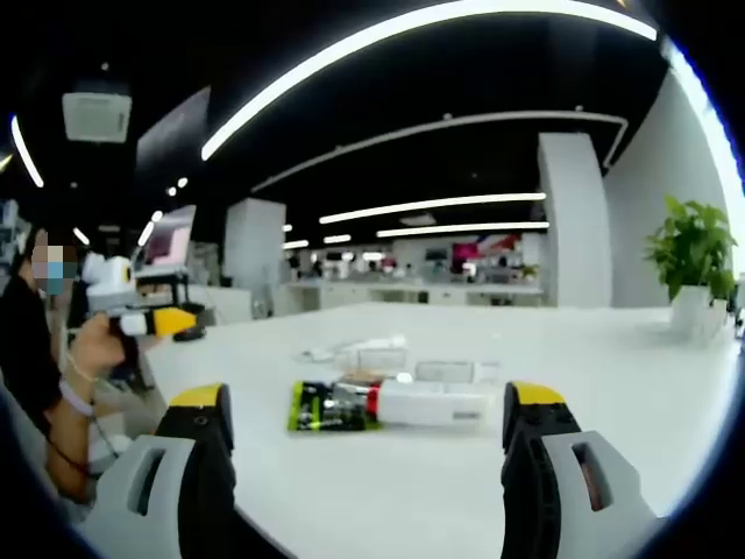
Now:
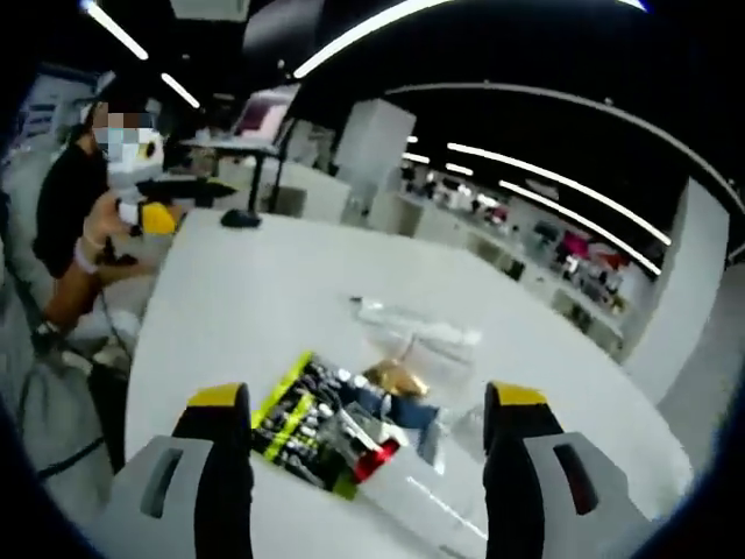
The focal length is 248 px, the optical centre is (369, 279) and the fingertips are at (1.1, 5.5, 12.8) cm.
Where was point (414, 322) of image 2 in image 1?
[354, 345]
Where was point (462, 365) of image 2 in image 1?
[397, 349]
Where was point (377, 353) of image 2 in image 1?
[340, 371]
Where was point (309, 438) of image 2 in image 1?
[332, 416]
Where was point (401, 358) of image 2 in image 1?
[356, 367]
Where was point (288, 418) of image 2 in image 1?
[312, 411]
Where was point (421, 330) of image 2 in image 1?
[361, 346]
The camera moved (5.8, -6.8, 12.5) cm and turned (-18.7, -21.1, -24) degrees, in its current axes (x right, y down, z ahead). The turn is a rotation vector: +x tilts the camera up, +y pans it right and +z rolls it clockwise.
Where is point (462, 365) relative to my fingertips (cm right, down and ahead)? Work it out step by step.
In image 1: (397, 349)
Lens distortion: small
With the camera's turn undone = (397, 349) rotated by (18.7, 21.1, 24) degrees = (475, 296)
Parallax in y = 296 - 365 = -69 px
Pixels from centre = 296 - 279 = 17 px
Depth = (focal length * move down - pixels from centre * move ahead) / parallax = (248 * (-6.8) - 17 * 12.5) / (-69) = (-1686.4 - 212.5) / (-69) = -1898.9 / (-69) = 27.5 cm
Right of the camera: about 11.5 cm
Down from the camera: about 10.4 cm
Offset = (right, down, depth) - fingertips = (11.5, 10.4, 27.5) - (1.1, 5.5, 12.8) = (10.4, 4.9, 14.7) cm
Between the fingers? no
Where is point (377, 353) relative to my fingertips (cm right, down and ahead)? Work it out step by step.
In image 1: (340, 371)
Lens distortion: small
With the camera's turn undone = (340, 371) rotated by (18.7, 21.1, 24) degrees = (413, 288)
Parallax in y = 288 - 353 = -65 px
Pixels from centre = 288 - 279 = 9 px
Depth = (focal length * move down - pixels from centre * move ahead) / parallax = (248 * (-6.8) - 9 * 12.5) / (-65) = (-1686.4 - 112.5) / (-65) = -1798.9 / (-65) = 27.7 cm
Right of the camera: about 1.0 cm
Down from the camera: about 8.5 cm
Offset = (right, down, depth) - fingertips = (1.0, 8.5, 27.7) - (1.1, 5.5, 12.8) = (-0.1, 3.0, 14.9) cm
Between the fingers? no
